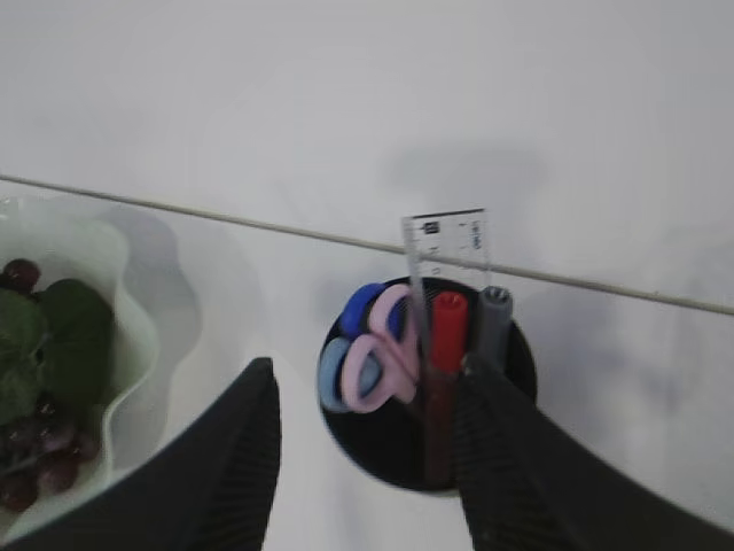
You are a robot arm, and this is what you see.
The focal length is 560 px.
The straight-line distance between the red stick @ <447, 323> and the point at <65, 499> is 9 in.
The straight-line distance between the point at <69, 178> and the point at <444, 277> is 13 in.
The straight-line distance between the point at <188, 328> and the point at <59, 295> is 3 in.
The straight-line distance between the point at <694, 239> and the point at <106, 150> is 16 in.
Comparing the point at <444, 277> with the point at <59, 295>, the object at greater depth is the point at <59, 295>.
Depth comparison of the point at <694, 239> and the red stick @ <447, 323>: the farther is the point at <694, 239>.
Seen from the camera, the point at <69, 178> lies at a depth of 17 in.
